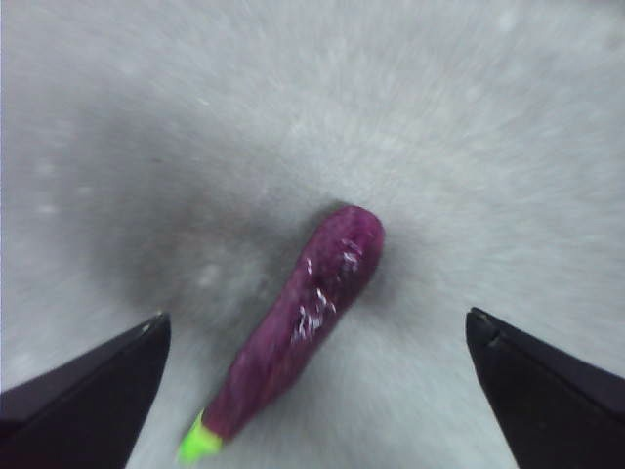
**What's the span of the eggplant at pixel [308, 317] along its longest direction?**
16.2 centimeters

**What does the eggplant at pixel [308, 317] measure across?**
3.4 centimeters

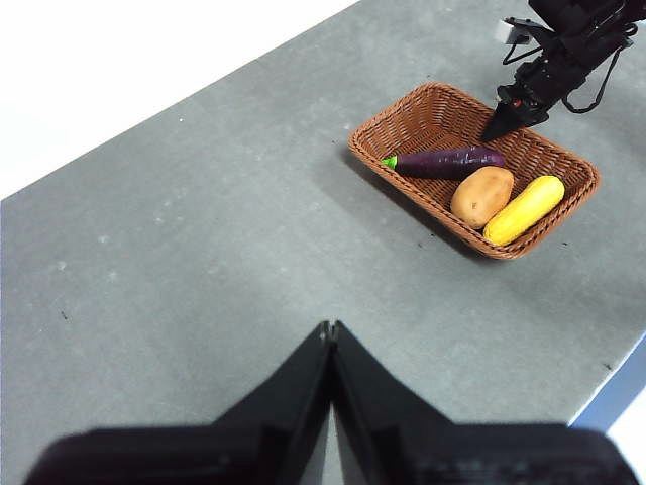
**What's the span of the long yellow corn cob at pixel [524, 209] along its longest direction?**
11.6 centimeters

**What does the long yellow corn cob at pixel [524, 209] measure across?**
3.7 centimeters

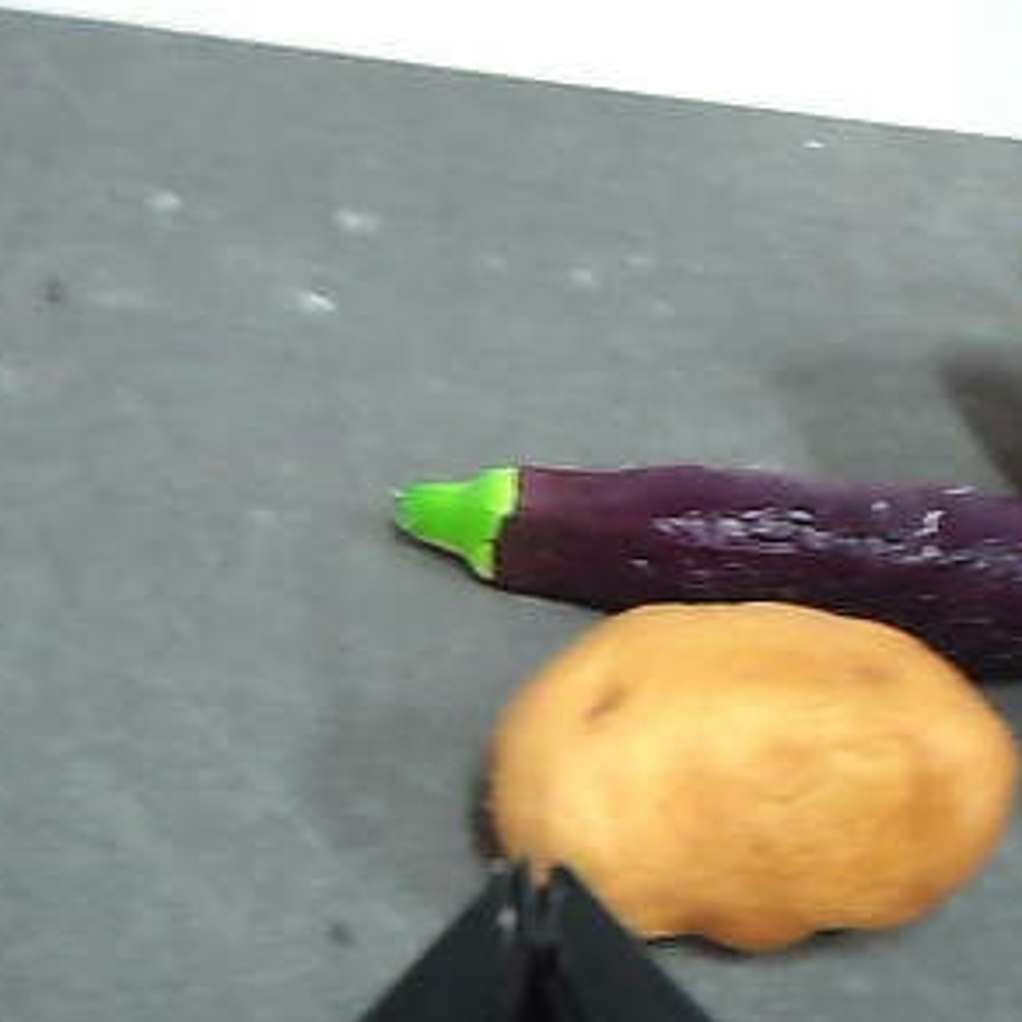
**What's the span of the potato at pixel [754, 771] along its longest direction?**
9.4 centimeters

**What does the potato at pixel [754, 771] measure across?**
6.2 centimeters

